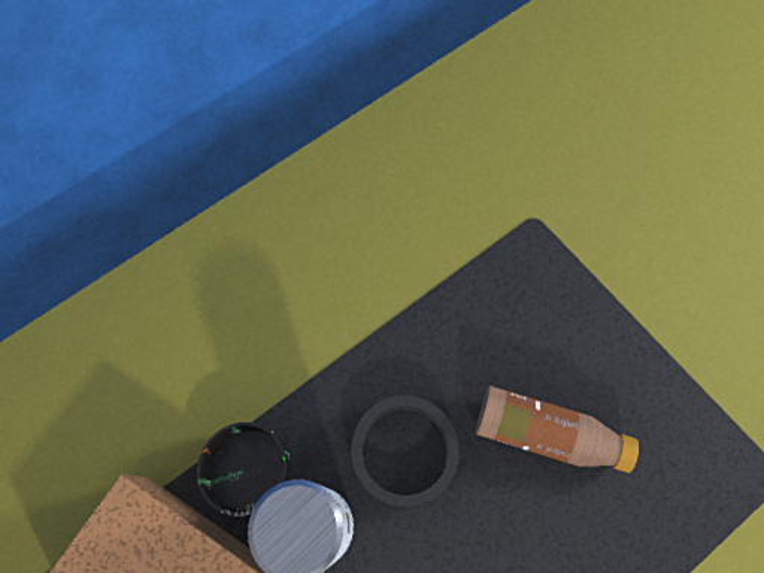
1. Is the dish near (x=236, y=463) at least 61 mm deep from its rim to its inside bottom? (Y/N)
N
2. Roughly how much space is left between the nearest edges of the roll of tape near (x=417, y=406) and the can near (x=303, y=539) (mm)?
21
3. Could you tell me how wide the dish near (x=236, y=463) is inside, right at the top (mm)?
71
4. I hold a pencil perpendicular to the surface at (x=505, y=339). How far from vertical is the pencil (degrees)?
0
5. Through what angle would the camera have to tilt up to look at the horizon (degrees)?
69
